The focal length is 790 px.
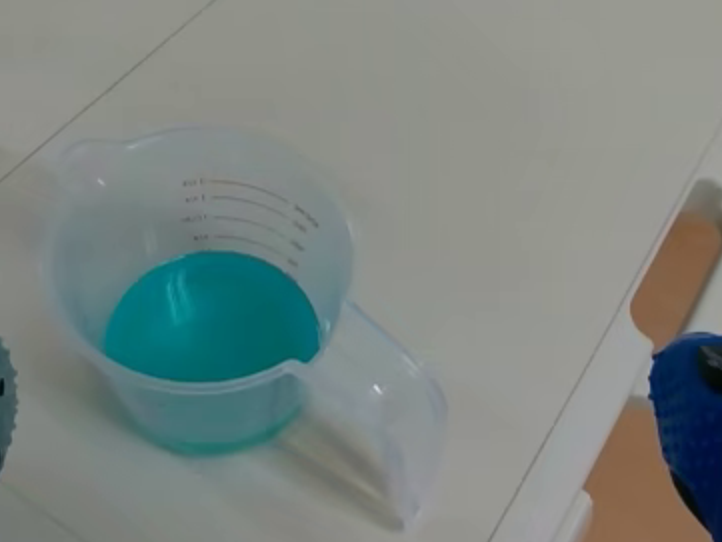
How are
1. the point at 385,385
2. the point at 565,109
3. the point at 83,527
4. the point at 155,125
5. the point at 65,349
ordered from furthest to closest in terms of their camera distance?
the point at 565,109 > the point at 155,125 > the point at 65,349 > the point at 83,527 > the point at 385,385

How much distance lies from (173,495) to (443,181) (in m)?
0.195

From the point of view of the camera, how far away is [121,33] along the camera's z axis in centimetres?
40.9

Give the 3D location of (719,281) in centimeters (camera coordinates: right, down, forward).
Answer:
(18.6, 0.5, 39.7)

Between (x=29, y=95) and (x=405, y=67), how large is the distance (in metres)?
0.185

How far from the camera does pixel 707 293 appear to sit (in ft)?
1.289

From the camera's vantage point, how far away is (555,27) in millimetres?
455

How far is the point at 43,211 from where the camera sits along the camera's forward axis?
35.1cm

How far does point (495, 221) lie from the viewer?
38.1 cm

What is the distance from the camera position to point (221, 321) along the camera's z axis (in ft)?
1.033

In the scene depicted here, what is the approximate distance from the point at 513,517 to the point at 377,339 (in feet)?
0.375

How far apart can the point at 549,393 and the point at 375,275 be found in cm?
9.4

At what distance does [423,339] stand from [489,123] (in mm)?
133

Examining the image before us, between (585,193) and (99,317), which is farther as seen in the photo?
(585,193)

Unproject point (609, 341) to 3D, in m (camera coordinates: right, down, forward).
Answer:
(0.115, 0.032, 0.355)

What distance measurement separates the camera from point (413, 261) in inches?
14.29

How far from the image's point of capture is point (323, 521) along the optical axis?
11.55 inches

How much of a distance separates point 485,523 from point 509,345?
82 mm

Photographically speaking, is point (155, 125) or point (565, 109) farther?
point (565, 109)

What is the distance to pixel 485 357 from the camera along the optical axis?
0.342m

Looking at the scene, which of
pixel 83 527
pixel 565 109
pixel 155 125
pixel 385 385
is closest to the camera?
pixel 385 385

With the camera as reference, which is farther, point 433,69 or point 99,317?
point 433,69

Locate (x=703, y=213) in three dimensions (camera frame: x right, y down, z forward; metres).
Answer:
(0.184, -0.031, 0.416)
